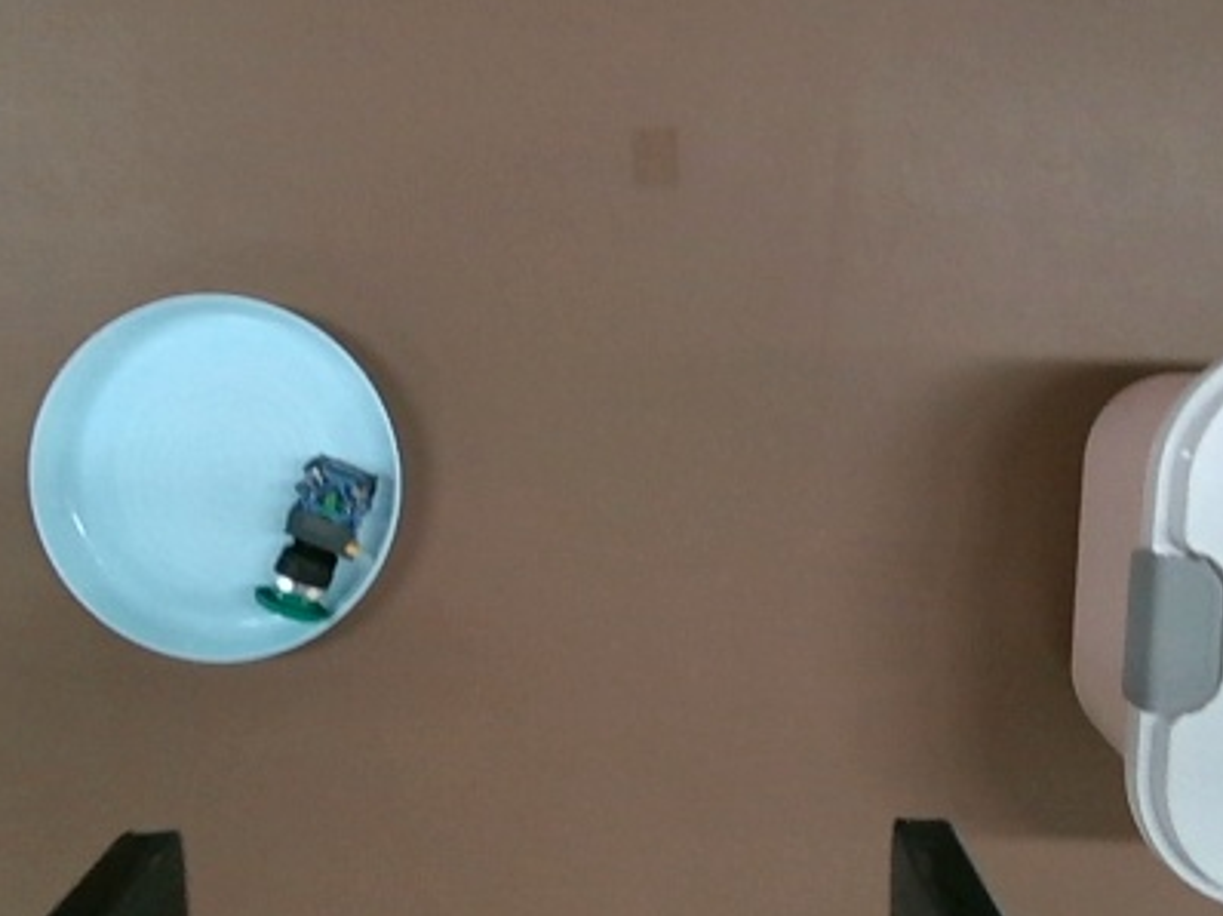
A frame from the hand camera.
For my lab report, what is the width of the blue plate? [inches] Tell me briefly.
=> Best guess: 7.4 inches.
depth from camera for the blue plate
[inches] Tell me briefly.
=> Depth: 24.0 inches.
